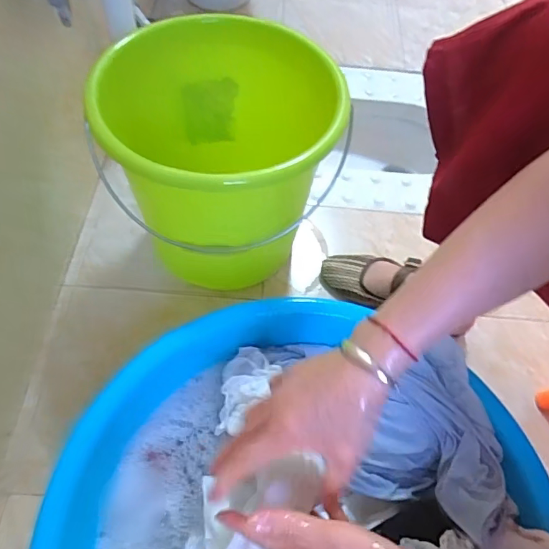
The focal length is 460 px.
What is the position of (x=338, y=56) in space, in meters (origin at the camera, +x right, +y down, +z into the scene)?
(0.153, -0.519, 1.093)

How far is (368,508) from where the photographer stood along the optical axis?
0.491m

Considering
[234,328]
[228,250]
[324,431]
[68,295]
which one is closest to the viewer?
[324,431]

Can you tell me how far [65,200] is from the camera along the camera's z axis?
0.712 meters

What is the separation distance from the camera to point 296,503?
0.388 m

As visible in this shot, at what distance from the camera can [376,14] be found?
4.014ft

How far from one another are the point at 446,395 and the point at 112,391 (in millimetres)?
358

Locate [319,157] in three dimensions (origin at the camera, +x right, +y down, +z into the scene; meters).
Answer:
(0.050, -0.133, 0.522)

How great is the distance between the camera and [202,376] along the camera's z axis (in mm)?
574

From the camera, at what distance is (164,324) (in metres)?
0.732

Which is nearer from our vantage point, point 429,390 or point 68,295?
point 429,390

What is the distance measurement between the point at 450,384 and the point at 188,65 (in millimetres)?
561

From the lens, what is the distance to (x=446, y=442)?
0.469 m

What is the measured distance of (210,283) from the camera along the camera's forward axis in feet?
2.406

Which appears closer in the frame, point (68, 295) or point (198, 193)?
point (198, 193)

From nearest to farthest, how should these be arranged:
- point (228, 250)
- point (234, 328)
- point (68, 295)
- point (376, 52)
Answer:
1. point (234, 328)
2. point (228, 250)
3. point (68, 295)
4. point (376, 52)

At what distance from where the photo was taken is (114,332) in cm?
71.1

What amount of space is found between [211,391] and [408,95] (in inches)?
33.59

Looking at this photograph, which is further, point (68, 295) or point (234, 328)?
point (68, 295)

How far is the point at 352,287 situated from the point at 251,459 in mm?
434

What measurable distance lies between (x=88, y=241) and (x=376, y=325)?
0.615 metres

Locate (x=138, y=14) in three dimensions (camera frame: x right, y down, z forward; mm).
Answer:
(-271, -518, 912)

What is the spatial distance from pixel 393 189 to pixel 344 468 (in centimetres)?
66.8
